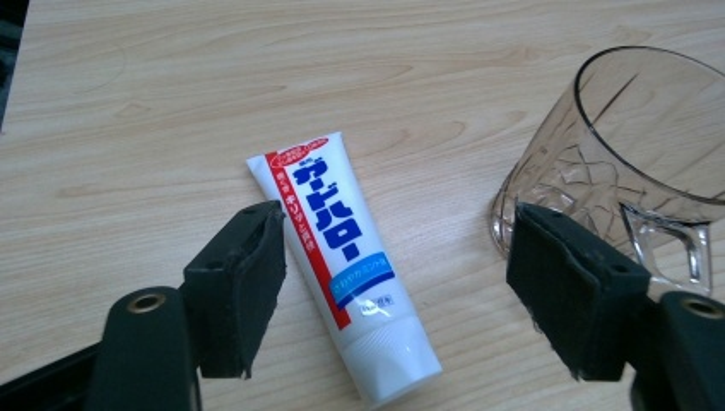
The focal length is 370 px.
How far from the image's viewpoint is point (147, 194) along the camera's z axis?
0.218 meters

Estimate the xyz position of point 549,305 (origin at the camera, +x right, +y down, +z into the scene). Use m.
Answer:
(0.042, 0.022, 0.082)

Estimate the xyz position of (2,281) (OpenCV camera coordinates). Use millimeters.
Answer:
(-183, 38, 188)

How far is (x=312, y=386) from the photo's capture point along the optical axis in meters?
0.176

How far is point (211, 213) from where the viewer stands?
0.706 ft

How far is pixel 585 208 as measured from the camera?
0.480 feet

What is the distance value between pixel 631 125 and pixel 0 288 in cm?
33.0

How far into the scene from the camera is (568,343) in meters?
0.076

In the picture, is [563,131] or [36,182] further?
[36,182]

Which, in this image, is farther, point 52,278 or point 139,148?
point 139,148

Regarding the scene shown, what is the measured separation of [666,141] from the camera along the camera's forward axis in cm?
18.1

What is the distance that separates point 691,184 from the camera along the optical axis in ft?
0.562

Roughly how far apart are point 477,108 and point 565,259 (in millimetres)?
215

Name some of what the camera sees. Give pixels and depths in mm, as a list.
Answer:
- tube [342,257]: 172 mm

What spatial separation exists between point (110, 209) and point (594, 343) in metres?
0.237

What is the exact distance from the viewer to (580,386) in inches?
7.27

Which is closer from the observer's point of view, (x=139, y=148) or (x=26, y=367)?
(x=26, y=367)
